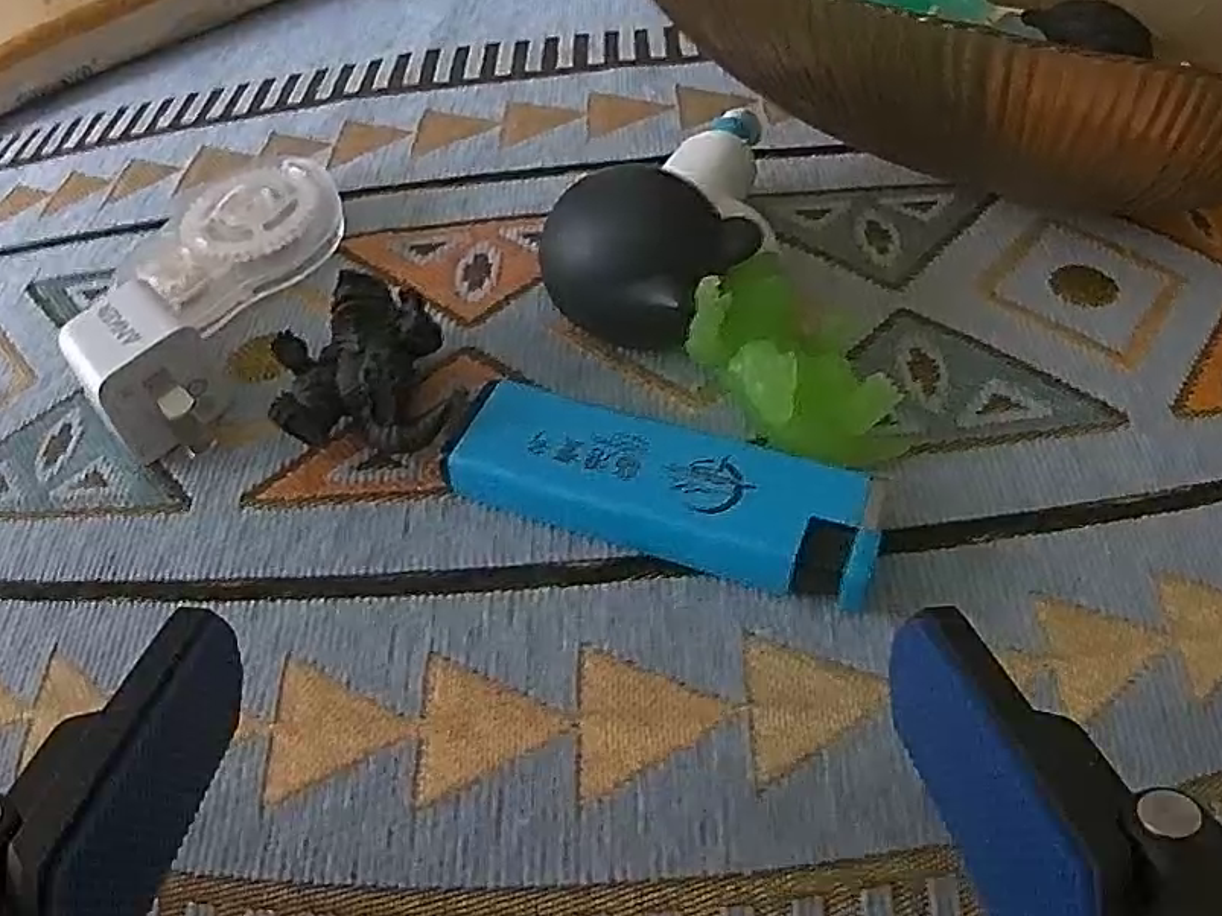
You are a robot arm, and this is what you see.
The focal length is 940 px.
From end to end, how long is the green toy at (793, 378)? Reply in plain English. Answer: From one end to the other, the green toy at (793, 378) is roughly 4.9 cm.
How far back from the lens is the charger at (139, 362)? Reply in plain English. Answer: The charger at (139, 362) appears at a camera distance of 17.9 cm.
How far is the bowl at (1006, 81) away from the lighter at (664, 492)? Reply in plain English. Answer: From the bowl at (1006, 81) to the lighter at (664, 492) it is 9.8 cm.
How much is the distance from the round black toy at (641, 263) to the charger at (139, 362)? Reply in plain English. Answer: The actual distance between the round black toy at (641, 263) and the charger at (139, 362) is close to 10.3 cm.
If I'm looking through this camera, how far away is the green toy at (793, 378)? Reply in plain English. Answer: Measured from the camera, the green toy at (793, 378) is 16.4 cm away.
